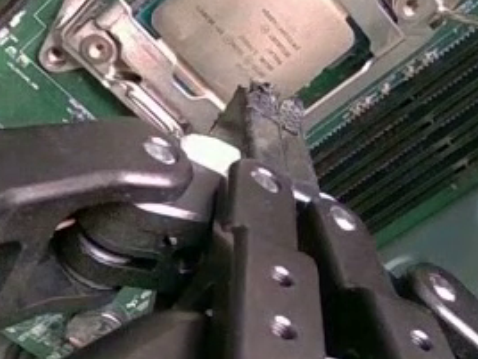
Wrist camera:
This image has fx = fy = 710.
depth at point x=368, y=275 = 11.0 centimeters
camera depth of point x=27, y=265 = 9.9 centimeters
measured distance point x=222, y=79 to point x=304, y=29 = 2.6 centimeters
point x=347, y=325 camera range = 10.1 centimeters
